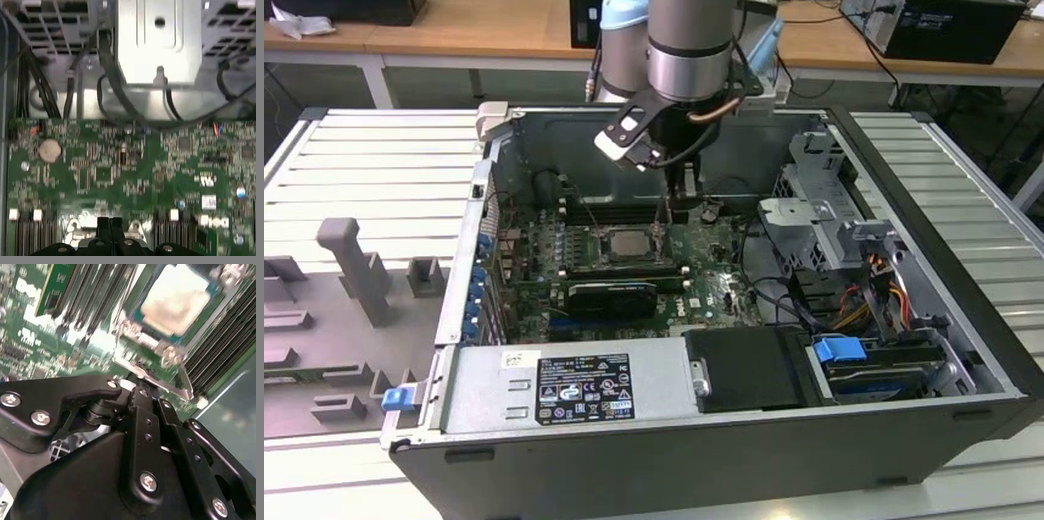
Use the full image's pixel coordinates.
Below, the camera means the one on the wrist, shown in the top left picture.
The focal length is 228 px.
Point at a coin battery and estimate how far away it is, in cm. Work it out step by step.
Location: (49, 149)
Edge pixels: (41, 159), (58, 142)
Apparent size = √((58 - 41)² + (159 - 142)²) = 24 px
Physical size ≈ 2.1 cm
Depth = focal length · physical size / apparent size = 228 · 2.1 / 24 = 19.9 cm
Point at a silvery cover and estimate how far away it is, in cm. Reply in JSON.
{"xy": [136, 227], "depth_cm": 20.3}
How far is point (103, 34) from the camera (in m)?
0.152
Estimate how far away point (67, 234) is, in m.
0.202
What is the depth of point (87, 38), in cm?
18.5
